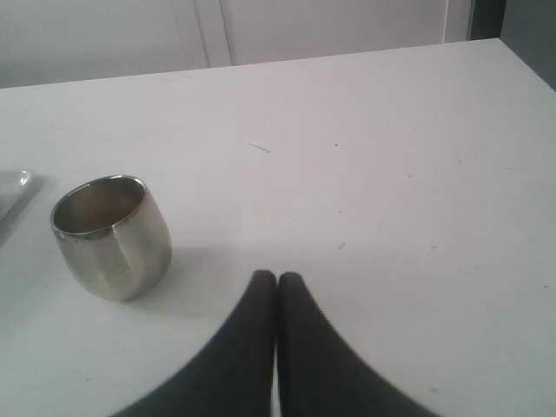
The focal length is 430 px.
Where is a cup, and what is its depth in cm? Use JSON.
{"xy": [116, 247], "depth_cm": 29.5}
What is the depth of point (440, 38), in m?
1.089
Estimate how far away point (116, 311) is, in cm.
33.1
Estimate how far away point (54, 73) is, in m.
1.236
